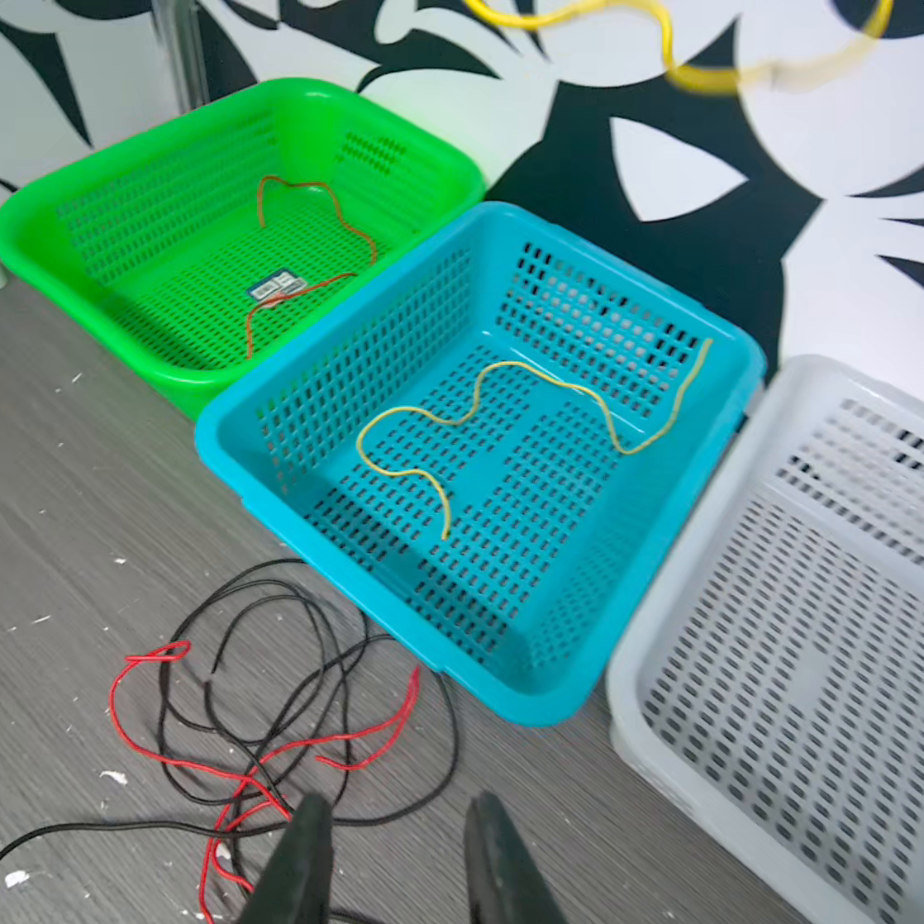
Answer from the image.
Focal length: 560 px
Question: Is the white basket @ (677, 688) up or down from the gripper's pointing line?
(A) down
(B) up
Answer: (A)

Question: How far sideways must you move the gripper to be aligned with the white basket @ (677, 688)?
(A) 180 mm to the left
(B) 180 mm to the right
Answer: (B)

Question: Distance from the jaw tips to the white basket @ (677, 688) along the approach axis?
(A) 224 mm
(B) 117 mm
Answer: (A)

